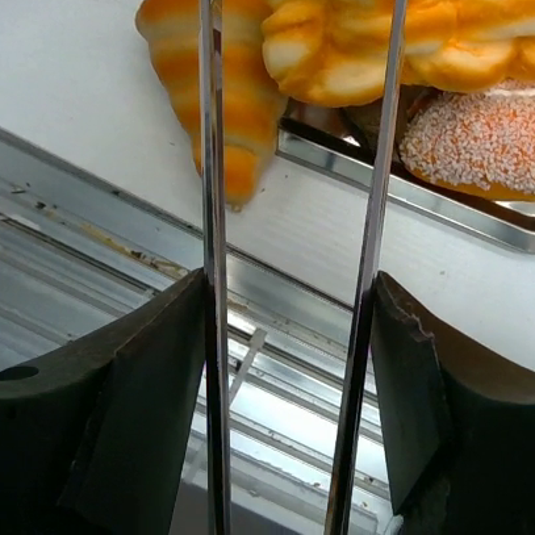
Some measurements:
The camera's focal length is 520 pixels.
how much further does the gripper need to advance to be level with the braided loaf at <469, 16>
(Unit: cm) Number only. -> 12
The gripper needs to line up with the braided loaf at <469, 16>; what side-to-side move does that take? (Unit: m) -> right by 0.07
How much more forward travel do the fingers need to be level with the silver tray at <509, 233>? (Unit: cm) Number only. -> 10
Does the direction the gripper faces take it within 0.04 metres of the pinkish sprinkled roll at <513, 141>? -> no
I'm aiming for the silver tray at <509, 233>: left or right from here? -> right
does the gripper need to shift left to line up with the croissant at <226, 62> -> yes
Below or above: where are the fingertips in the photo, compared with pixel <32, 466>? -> above
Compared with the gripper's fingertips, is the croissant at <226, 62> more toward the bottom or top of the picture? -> top
